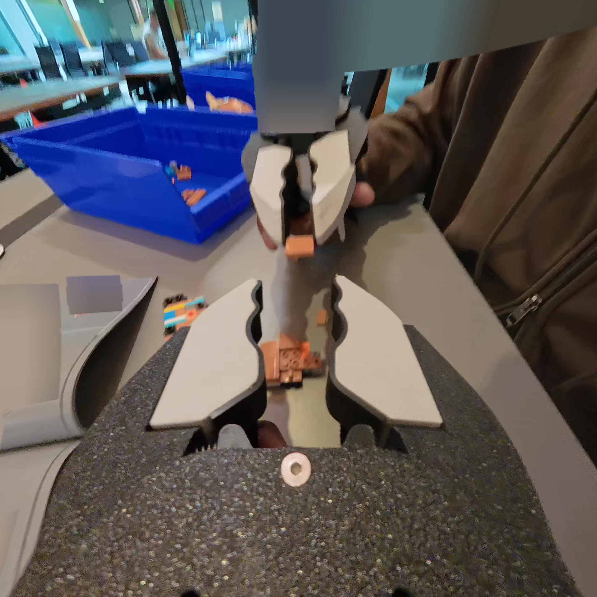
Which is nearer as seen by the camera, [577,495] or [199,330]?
[199,330]

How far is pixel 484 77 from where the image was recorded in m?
0.240

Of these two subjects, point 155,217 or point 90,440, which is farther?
point 155,217

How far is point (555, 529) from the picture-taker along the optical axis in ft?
0.433

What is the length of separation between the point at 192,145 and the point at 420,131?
367 mm

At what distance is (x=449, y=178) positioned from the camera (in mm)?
312

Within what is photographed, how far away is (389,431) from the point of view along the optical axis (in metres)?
0.062

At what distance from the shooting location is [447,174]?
31.0 centimetres

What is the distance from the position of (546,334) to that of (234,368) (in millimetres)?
243

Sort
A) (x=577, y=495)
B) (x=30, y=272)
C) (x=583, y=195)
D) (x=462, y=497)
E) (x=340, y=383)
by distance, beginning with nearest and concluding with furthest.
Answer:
(x=462, y=497), (x=340, y=383), (x=577, y=495), (x=583, y=195), (x=30, y=272)

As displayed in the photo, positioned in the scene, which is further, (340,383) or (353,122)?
(353,122)

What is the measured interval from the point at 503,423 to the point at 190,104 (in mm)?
720

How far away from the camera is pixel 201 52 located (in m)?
4.482

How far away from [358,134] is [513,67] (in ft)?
0.616

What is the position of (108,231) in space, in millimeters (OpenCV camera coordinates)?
(-265, -93, 348)

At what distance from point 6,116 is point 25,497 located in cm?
228.0

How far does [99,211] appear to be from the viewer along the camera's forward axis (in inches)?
14.18

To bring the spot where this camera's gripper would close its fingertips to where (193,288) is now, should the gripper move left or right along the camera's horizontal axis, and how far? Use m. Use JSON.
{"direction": "left", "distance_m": 0.111}

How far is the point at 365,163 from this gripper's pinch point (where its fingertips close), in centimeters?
25.0

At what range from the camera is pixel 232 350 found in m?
0.082

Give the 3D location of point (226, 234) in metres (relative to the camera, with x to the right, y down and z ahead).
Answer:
(-0.096, -0.085, 0.335)

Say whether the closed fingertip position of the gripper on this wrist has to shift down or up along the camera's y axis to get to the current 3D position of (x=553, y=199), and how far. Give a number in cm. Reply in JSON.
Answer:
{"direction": "up", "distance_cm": 6.5}

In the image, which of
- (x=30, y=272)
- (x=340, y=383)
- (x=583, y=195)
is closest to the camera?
(x=340, y=383)

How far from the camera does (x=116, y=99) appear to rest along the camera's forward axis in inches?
94.93

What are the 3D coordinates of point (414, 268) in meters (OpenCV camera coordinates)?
(0.129, -0.034, 0.278)

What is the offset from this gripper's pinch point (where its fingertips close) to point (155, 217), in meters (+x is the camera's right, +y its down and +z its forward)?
(-0.176, -0.091, 0.164)

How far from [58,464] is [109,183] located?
290mm
